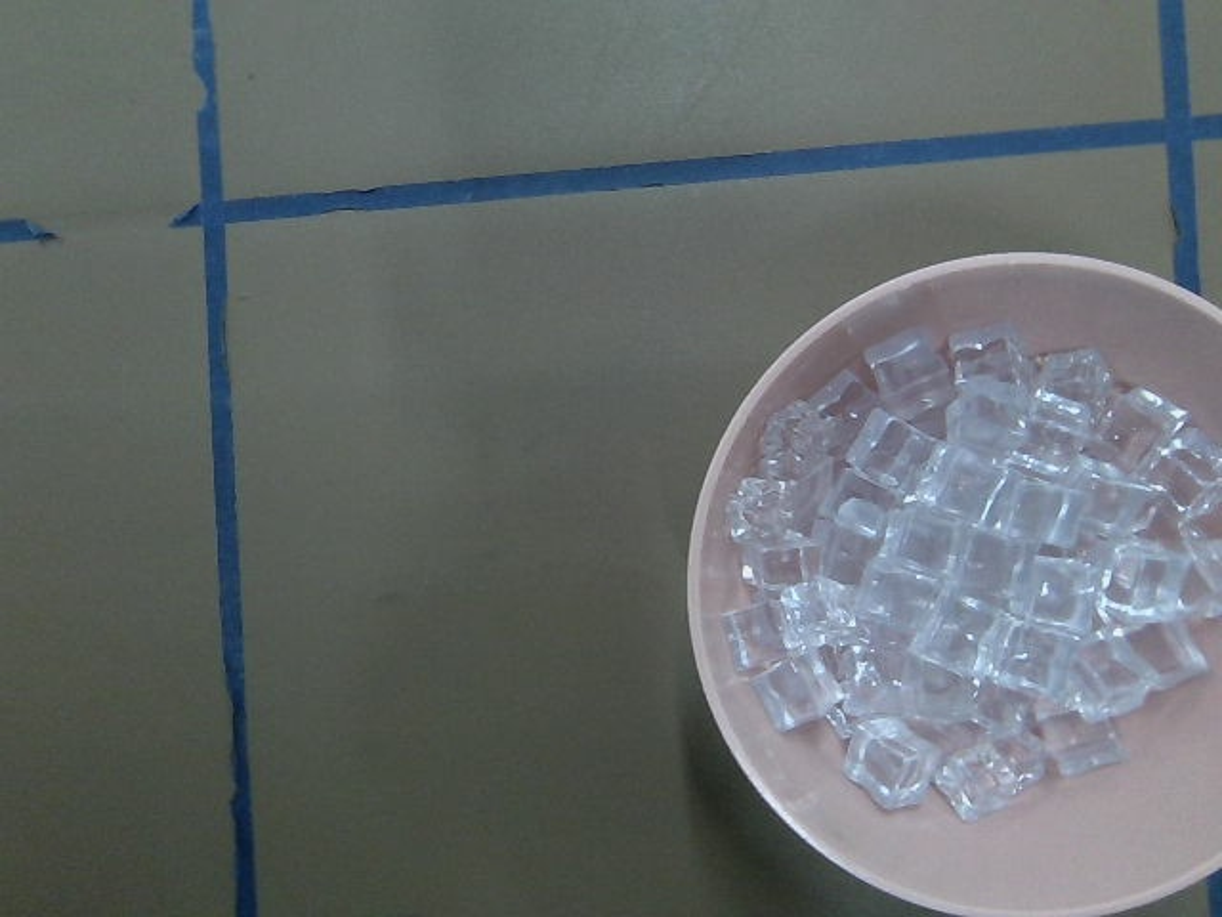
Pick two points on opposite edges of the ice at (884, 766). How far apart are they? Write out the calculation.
Actual size: about 2.6 cm
Opposite edges: (867, 789), (912, 732)
Size in pixels = sqrt((912 - 867)^2 + (789 - 732)^2) = 73 px
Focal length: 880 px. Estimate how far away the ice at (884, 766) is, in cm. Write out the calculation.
Depth = focal length * actual size / size in pixels = 880 * 2.6 / 73 = 31.3 cm
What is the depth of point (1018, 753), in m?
0.315
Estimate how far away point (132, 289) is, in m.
0.388
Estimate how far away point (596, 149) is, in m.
0.372
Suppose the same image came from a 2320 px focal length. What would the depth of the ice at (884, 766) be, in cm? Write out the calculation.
Depth = focal length * actual size / size in pixels = 2320 * 2.6 / 73 = 82.6 cm
